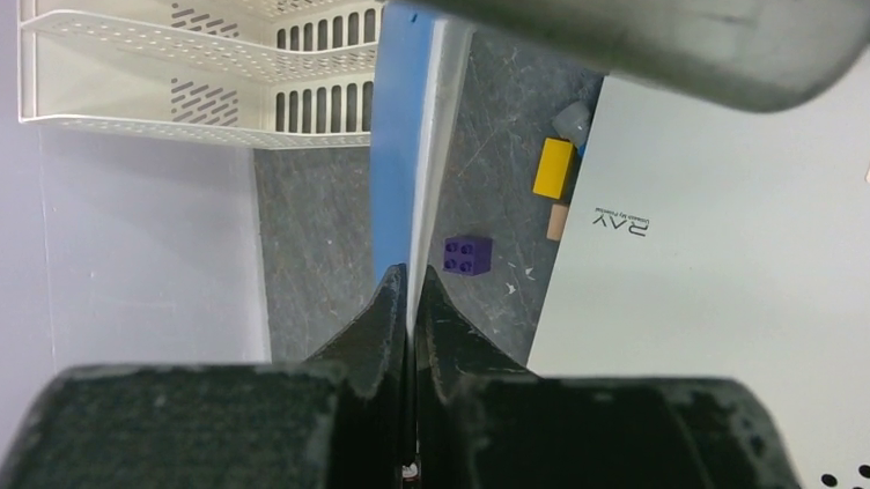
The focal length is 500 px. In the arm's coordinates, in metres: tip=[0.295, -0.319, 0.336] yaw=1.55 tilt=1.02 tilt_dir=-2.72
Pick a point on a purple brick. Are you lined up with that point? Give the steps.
Purple brick: at (466, 249)
Going straight down, the gripper lands at: (629, 234)
Gap right in the image ≈ -0.140 m
Gap up in the image ≈ -0.016 m
Image right, in the arm's axes = (cos(yaw), sin(yaw)) = (cos(1.55), sin(1.55)) = (0.021, 1.000)
Image up, in the arm's axes = (-sin(yaw), cos(yaw)) = (-1.000, 0.021)
Move = gap right * image right + gap up * image up = -0.140 * (0.021, 1.000) + (-0.016) * (-1.000, 0.021) = (0.013, -0.140) m
New position = tip + move = (0.295, -0.319) + (0.013, -0.140) = (0.308, -0.459) m
Length of the move = sqrt(0.013^2 + (-0.140)^2) = 0.141 m
Lined up (within 0.02 m)? 0.141 >= 0.02, so no
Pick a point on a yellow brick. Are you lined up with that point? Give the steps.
Yellow brick: at (559, 148)
Going straight down, the gripper lands at: (629, 234)
Gap right in the image ≈ -0.061 m
Gap up in the image ≈ 0.073 m
Image right, in the arm's axes = (cos(yaw), sin(yaw)) = (cos(1.55), sin(1.55)) = (0.021, 1.000)
Image up, in the arm's axes = (-sin(yaw), cos(yaw)) = (-1.000, 0.021)
Move = gap right * image right + gap up * image up = -0.061 * (0.021, 1.000) + 0.073 * (-1.000, 0.021) = (-0.074, -0.059) m
New position = tip + move = (0.295, -0.319) + (-0.074, -0.059) = (0.221, -0.378) m
Length of the move = sqrt((-0.074)^2 + (-0.059)^2) = 0.095 m
Lined up (within 0.02 m)? 0.095 >= 0.02, so no
